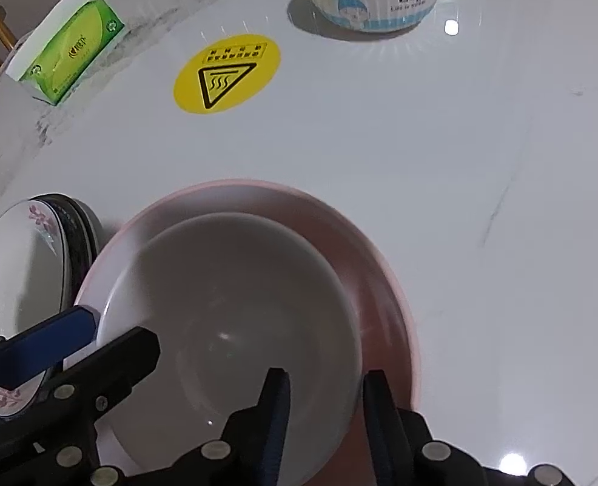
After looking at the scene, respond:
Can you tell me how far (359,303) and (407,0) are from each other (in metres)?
0.224

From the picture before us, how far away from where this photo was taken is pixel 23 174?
33.6 centimetres

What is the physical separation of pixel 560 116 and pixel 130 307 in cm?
29.5

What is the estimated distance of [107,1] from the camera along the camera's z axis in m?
0.451

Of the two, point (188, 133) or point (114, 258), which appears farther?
point (188, 133)

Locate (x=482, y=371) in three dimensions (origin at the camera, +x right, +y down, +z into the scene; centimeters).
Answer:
(9.8, 6.7, 17.3)

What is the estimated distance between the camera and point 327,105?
255 mm

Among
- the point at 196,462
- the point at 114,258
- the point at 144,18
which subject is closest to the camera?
the point at 196,462

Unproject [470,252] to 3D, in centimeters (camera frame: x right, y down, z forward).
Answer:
(9.8, 0.4, 19.7)

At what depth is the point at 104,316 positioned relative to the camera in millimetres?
140

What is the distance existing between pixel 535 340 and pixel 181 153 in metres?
0.272

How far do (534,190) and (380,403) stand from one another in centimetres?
18.4

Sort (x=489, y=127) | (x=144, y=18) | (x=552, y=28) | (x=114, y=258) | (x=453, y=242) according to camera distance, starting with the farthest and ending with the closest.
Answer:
(x=144, y=18), (x=552, y=28), (x=489, y=127), (x=453, y=242), (x=114, y=258)

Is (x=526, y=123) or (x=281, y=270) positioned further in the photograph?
(x=526, y=123)

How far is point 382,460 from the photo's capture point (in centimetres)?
7.2

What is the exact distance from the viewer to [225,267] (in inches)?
5.96

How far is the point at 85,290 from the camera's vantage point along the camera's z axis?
0.137m

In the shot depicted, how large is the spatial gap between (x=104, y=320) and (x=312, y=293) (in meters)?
0.089

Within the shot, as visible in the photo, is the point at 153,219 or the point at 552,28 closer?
the point at 153,219

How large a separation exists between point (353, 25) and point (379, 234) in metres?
0.168

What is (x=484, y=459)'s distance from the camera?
156mm

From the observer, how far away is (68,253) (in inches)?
8.45

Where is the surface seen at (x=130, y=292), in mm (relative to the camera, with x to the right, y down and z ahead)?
(-72, 19, 147)
